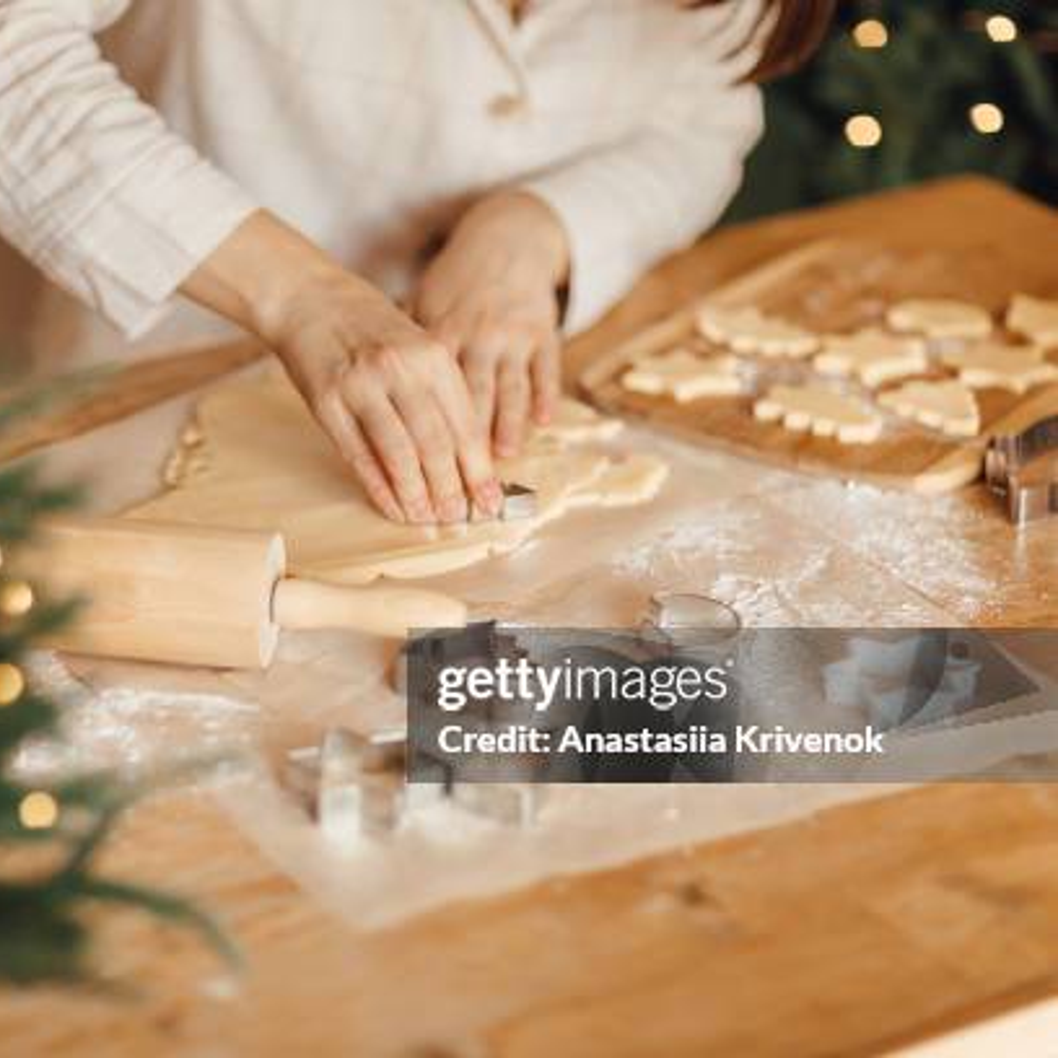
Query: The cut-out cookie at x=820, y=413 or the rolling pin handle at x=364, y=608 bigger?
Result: The rolling pin handle
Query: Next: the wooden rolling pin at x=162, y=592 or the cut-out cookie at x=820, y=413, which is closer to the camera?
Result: The wooden rolling pin
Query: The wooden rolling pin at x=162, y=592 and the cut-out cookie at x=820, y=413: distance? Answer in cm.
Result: 44 centimeters
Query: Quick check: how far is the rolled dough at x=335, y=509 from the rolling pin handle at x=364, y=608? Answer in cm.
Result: 18 centimeters
